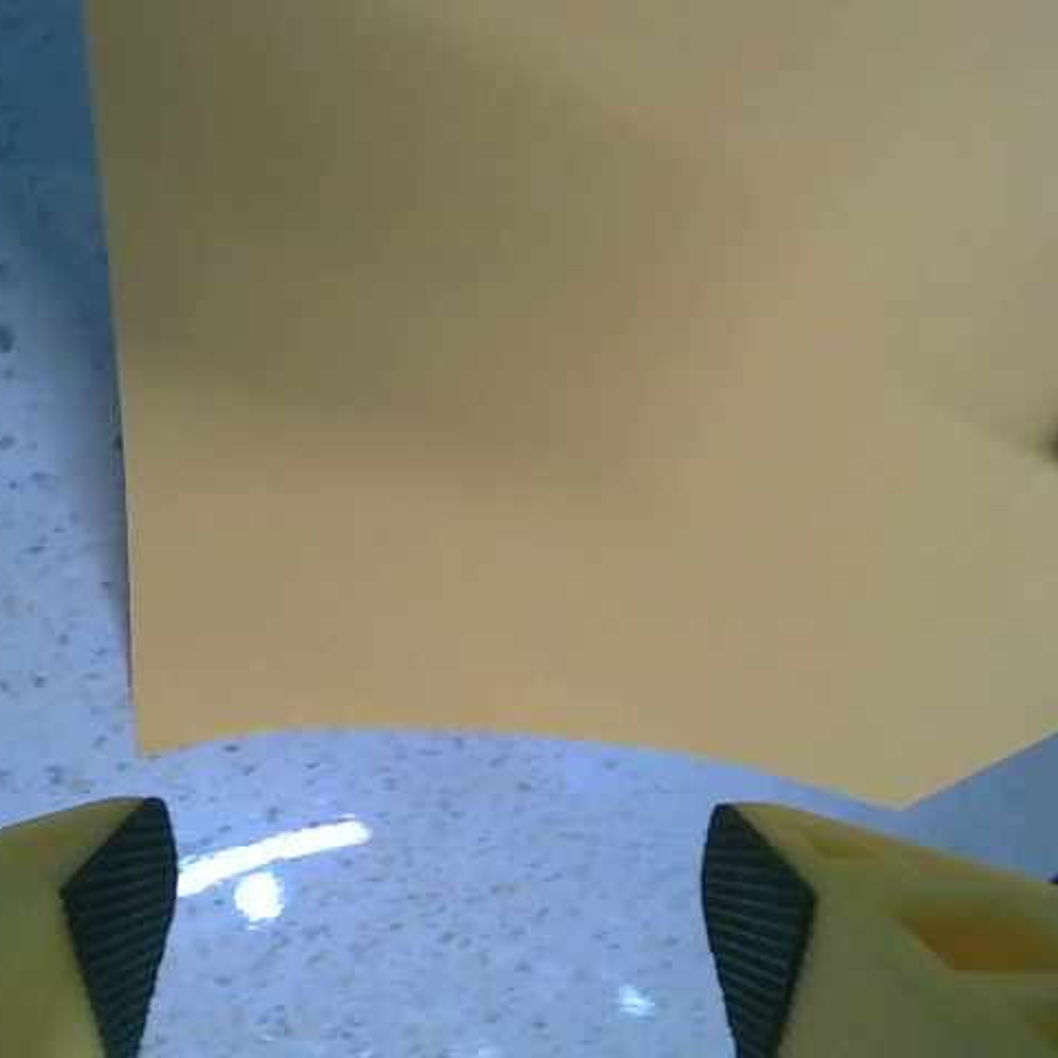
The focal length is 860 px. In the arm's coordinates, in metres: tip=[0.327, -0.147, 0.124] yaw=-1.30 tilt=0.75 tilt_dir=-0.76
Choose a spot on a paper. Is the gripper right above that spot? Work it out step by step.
Paper: at (613, 369)
Going straight down, the gripper lands at: (108, 641)
Offset right in the image ≈ 0.051 m
Offset up in the image ≈ 0.054 m
Image right, in the arm's axes = (cos(yaw), sin(yaw)) = (cos(-1.30), sin(-1.30)) = (0.267, -0.964)
Image up, in the arm's axes = (-sin(yaw), cos(yaw)) = (0.964, 0.267)
Move = offset right × image right + offset up × image up = 0.051 × (0.267, -0.964) + 0.054 × (0.964, 0.267) = (0.066, -0.035) m
Target = tip + move = (0.327, -0.147) + (0.066, -0.035) = (0.393, -0.182) m
Length of the move = √(0.066² + (-0.035)²) = 0.075 m
Lined up (within 0.02 m)? 0.075 ≥ 0.02, so no
